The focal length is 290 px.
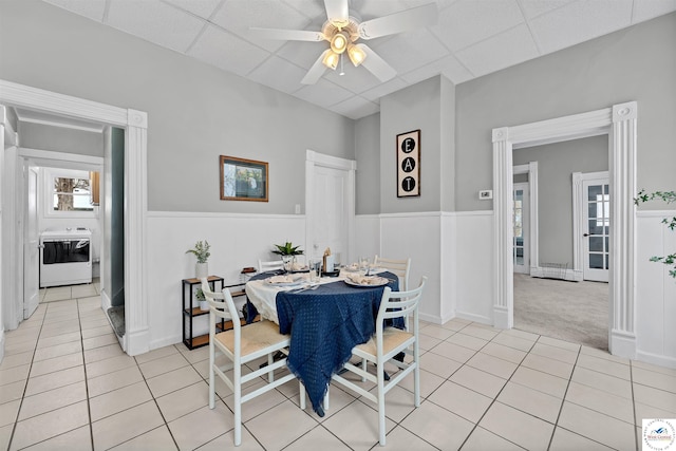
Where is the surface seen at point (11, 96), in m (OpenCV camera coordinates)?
(-2.44, -0.96, 2.19)

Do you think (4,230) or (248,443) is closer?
(248,443)

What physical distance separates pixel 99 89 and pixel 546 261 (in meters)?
7.99

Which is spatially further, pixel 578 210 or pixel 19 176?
pixel 578 210

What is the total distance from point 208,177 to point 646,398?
414 cm

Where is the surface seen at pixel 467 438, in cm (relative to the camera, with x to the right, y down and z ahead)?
(75, 123, 169)

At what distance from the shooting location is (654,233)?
2547 millimetres

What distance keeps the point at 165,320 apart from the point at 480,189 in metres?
3.78

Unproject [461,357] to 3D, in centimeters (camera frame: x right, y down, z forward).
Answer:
(113, 121, 269)

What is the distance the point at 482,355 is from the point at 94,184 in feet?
24.4

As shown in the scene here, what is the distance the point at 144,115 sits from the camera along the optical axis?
2773 mm

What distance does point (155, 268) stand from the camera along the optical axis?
288cm

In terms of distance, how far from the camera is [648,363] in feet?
8.32

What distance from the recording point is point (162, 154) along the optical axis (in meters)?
2.90

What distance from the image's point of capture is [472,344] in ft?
9.71

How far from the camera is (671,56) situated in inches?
98.0

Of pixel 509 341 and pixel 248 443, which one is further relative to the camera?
pixel 509 341

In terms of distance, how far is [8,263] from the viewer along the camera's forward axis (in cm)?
320

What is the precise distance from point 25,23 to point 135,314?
2.48 m

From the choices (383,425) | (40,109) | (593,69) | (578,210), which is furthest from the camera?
(578,210)

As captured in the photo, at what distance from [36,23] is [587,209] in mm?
8495

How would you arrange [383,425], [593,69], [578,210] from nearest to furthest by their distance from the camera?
1. [383,425]
2. [593,69]
3. [578,210]

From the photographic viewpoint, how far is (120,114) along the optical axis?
266 cm
